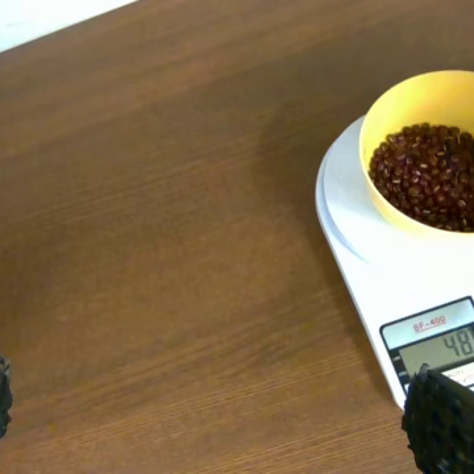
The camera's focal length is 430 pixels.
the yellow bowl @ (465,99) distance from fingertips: 299 mm
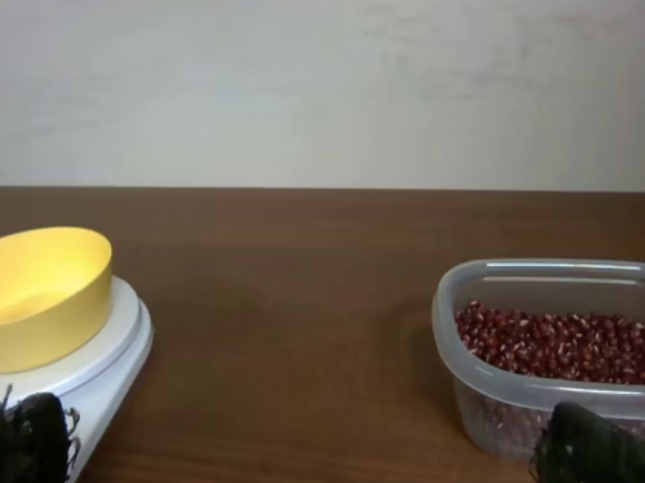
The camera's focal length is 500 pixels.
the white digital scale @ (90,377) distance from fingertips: 262 mm
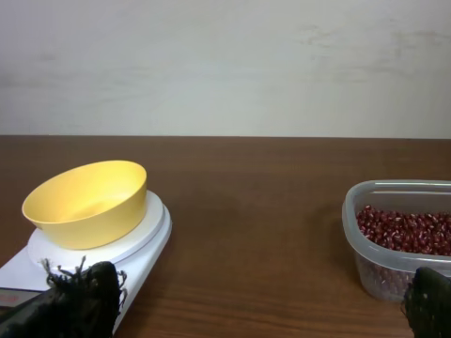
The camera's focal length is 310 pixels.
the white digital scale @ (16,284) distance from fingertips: 323 mm
